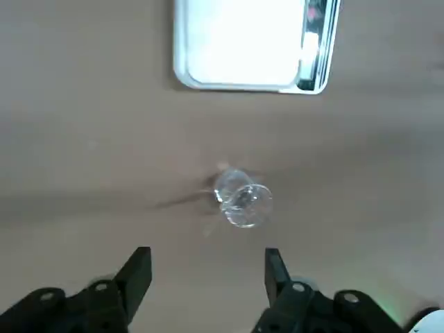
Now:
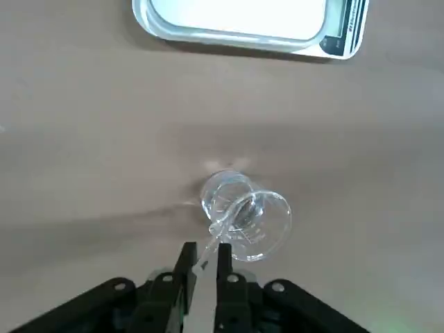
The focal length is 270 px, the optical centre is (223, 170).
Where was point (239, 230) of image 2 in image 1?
[240, 209]
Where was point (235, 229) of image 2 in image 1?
[237, 208]
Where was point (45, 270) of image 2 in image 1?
[113, 232]
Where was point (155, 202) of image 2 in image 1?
[184, 190]
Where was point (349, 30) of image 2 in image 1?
[318, 75]
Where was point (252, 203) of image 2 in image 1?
[249, 192]
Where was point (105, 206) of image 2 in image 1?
[151, 192]
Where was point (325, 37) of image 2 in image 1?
[300, 79]
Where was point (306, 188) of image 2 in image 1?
[288, 182]
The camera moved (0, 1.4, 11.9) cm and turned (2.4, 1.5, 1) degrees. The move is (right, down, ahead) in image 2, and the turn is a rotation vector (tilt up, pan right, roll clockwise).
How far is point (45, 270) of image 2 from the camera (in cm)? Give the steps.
Match in image 1: (113, 232)
Lens distortion: small
With the camera's turn undone = (113, 232) rotated by (-2.4, -1.5, -1) degrees = (105, 247)
Disparity in x = 105 - 45 = 60 px
Pixels from centre = 105 - 223 = -118 px
Depth = (focal length · move right - pixels from centre · move ahead) / disparity = (270 · 0 - (-118) · 11.9) / 60 = (0 - (-1404.2)) / 60 = 1404.2 / 60 = 23.4 cm
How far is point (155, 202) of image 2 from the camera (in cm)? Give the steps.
Match in image 1: (184, 190)
Lens distortion: small
With the camera's turn undone = (184, 190) rotated by (-2.4, -1.5, -1) degrees = (177, 202)
Disparity in x = 177 - 155 = 22 px
Pixels from centre = 177 - 223 = -46 px
Depth = (focal length · move right - pixels from centre · move ahead) / disparity = (270 · 0 - (-46) · 11.9) / 22 = (0 - (-547.4)) / 22 = 547.4 / 22 = 24.9 cm
